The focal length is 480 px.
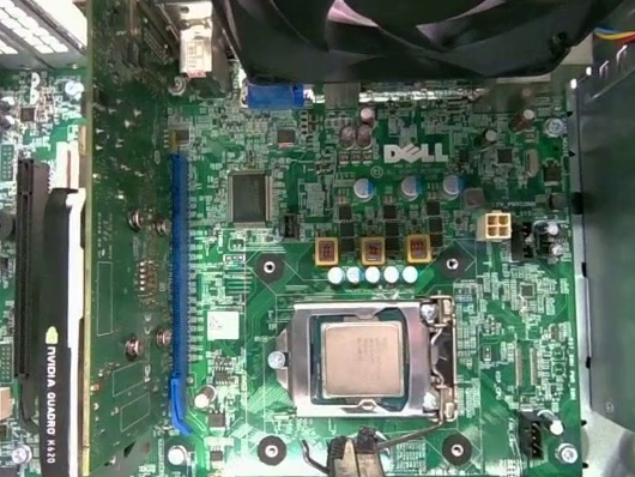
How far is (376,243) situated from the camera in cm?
18.9

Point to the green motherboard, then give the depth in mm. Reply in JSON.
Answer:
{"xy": [298, 204], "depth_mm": 199}

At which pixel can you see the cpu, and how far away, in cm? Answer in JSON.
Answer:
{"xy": [360, 363], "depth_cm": 18.6}

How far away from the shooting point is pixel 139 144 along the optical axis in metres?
0.160

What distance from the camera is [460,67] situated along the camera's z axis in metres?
0.148

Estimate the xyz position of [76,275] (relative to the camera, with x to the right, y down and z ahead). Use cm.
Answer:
(-6.6, 1.0, 12.8)

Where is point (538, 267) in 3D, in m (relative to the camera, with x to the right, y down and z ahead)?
(0.090, 0.012, 0.192)

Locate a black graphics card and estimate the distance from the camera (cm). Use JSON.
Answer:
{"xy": [59, 325], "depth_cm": 12.7}

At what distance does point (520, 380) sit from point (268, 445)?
0.106 meters

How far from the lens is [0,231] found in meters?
0.195

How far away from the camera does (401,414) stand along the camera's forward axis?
0.184 metres

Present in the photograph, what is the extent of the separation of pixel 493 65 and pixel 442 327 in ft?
0.326

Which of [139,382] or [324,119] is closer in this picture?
[139,382]

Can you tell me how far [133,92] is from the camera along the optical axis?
157mm

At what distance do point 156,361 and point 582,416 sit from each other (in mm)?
175

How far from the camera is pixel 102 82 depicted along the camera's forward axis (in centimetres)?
13.7

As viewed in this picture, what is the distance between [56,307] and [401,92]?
152 millimetres

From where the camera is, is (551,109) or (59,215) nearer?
(59,215)

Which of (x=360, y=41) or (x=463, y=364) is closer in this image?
(x=360, y=41)

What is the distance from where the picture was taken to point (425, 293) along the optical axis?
19.4 cm

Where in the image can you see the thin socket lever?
(399, 440)

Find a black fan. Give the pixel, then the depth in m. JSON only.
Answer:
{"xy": [417, 13], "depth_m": 0.114}
